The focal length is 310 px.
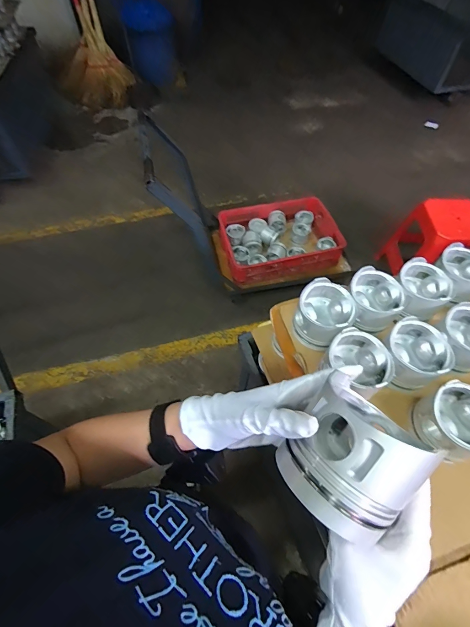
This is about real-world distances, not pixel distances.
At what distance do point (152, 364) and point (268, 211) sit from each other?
1073mm

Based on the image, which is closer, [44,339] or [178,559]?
[178,559]

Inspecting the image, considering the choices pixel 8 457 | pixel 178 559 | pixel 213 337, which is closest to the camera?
pixel 178 559

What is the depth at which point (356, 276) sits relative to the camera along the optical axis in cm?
59.9

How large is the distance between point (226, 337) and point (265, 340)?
908mm

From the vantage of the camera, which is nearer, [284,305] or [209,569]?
[209,569]

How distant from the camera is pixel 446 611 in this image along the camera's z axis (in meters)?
0.41

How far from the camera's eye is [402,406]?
0.56 meters

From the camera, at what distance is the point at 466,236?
1.42 m

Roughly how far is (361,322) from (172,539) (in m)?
0.48

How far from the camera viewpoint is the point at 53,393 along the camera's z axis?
1.49 metres

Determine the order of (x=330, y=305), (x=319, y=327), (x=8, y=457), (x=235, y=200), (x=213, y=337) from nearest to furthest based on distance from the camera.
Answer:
(x=8, y=457) < (x=319, y=327) < (x=330, y=305) < (x=213, y=337) < (x=235, y=200)

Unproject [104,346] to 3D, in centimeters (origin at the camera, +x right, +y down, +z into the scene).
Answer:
(-77.0, 19.6, 186.0)

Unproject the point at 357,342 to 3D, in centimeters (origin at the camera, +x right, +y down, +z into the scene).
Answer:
(21.7, 5.1, 55.6)

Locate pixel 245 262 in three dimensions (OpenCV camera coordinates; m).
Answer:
(0.056, -0.265, 1.636)

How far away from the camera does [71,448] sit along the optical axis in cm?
35.3

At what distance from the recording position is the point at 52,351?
5.546 feet

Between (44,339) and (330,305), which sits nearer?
(330,305)

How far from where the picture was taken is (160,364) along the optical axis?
1557 millimetres

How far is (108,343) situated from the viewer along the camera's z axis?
1865 mm

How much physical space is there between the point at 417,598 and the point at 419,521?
0.908ft

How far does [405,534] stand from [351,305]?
0.38m

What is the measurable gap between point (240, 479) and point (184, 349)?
661 mm
